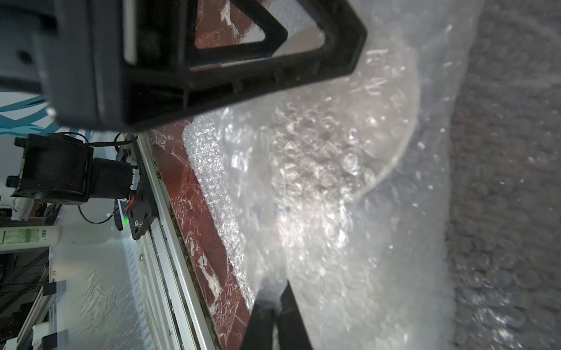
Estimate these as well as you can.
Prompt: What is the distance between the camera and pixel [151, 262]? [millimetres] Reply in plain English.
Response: Relative to the camera, pixel [151, 262] sits at a depth of 332 millimetres.

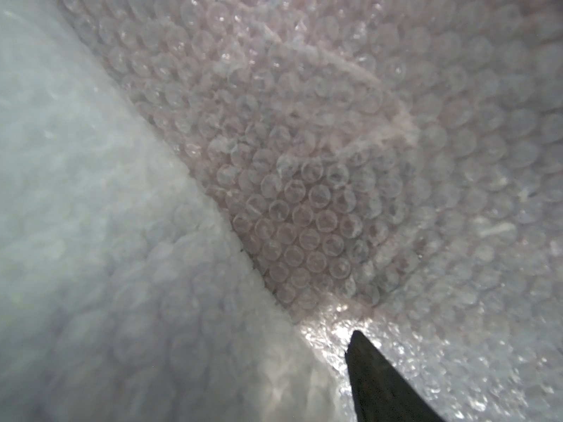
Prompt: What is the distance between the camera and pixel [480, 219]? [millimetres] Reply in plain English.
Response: Relative to the camera, pixel [480, 219] sits at a depth of 100 millimetres.

